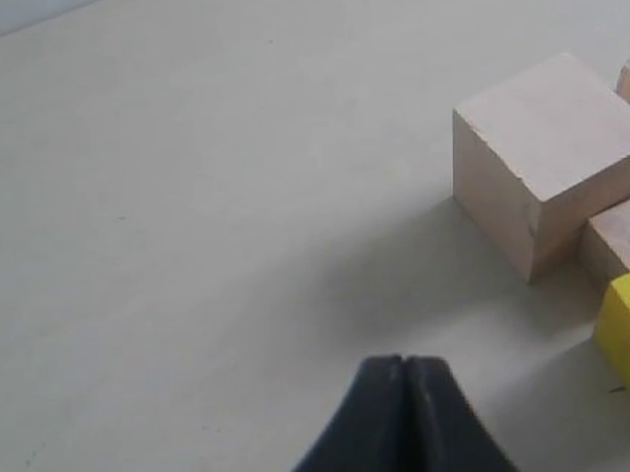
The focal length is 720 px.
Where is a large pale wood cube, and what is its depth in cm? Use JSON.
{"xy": [551, 148], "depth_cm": 37.3}
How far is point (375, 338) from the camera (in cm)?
40.6
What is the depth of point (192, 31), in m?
0.567
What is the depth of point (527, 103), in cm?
39.3
